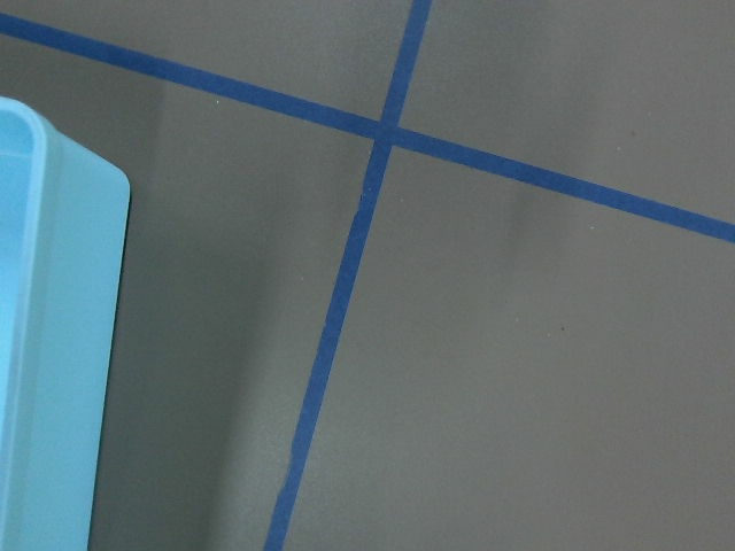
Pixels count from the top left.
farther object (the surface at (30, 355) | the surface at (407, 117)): the surface at (407, 117)
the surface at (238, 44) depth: 28.4 cm
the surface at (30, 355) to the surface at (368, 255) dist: 16.5 cm
